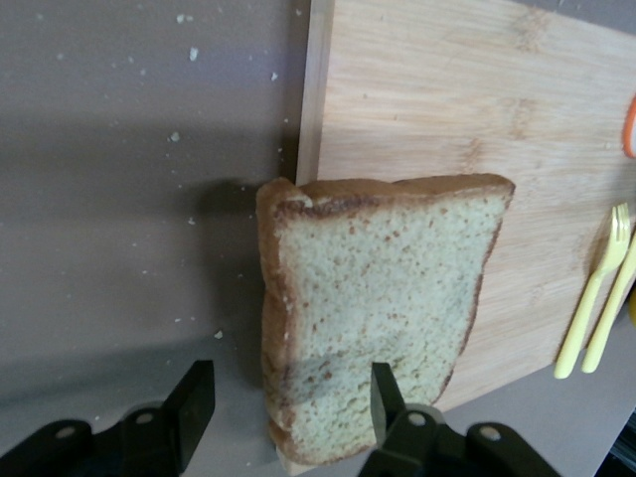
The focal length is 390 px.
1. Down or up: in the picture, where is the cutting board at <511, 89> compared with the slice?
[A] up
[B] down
[A]
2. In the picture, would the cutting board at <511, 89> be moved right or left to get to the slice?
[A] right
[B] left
[B]
